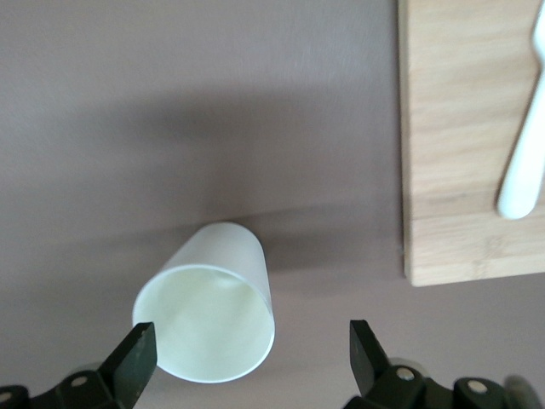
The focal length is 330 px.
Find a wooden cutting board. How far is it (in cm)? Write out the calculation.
Pixel: (470, 67)
Edge pixels: (402, 143), (515, 140)
Span in the image = sqrt((515 - 402)^2 + (143 - 140)^2) = 113 px
Actual span: about 6.8 cm
Depth = focal length * actual span / span in the image = 330 * 6.8 / 113 = 19.9 cm
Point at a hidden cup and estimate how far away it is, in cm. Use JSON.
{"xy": [207, 302], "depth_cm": 22.5}
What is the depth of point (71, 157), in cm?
22.3
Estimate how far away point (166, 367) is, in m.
0.182
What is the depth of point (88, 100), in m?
0.211
